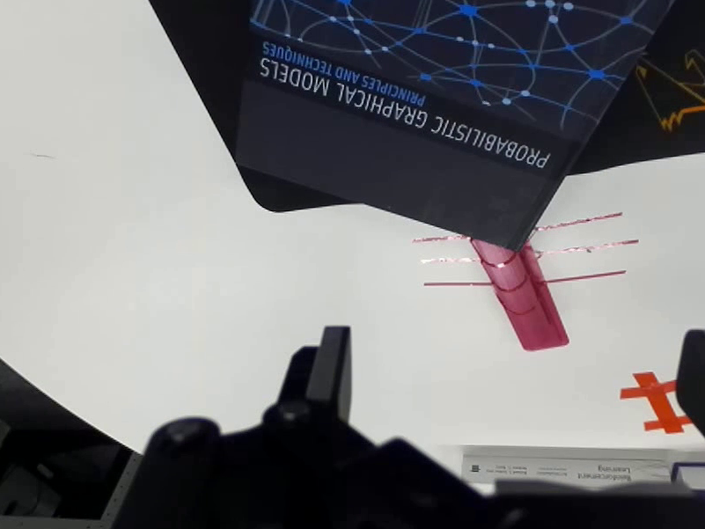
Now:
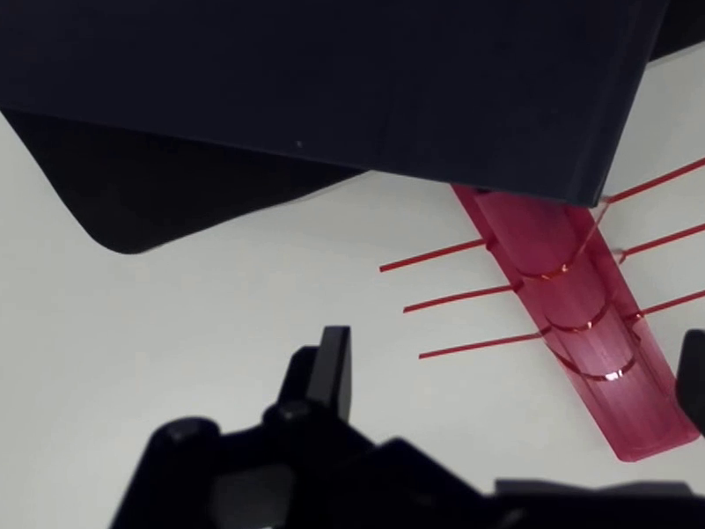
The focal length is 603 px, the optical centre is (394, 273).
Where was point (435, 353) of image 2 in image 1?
[433, 284]
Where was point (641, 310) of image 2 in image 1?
[545, 280]
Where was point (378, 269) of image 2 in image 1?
[410, 240]
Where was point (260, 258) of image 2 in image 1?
[346, 225]
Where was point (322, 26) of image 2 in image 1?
[411, 168]
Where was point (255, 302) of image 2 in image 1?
[339, 245]
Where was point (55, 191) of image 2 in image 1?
[240, 176]
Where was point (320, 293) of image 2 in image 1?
[376, 247]
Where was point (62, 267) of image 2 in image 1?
[233, 212]
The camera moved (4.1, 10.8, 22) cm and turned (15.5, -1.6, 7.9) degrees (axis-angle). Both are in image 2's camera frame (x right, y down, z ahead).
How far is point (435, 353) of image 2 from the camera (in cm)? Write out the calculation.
Match in image 1: (433, 284)
Lens distortion: small
Without the rotation = (433, 284) rotated by (-15.5, 1.6, -7.9) degrees = (465, 445)
Disparity in y = 445 - 353 = 92 px
Pixels from centre = 445 - 273 = 172 px
Depth = (focal length * move down - pixels from centre * move ahead) / disparity = (603 * 10.8 - 172 * 22) / 92 = (6512.4 - 3784) / 92 = 2728.4 / 92 = 29.7 cm
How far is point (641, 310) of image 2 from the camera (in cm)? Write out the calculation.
Match in image 1: (545, 280)
Lens distortion: small
Without the rotation = (545, 280) rotated by (-15.5, 1.6, -7.9) degrees = (580, 424)
Disparity in y = 424 - 310 = 114 px
Pixels from centre = 424 - 273 = 151 px
Depth = (focal length * move down - pixels from centre * move ahead) / disparity = (603 * 10.8 - 151 * 22) / 114 = (6512.4 - 3322) / 114 = 3190.4 / 114 = 28.0 cm
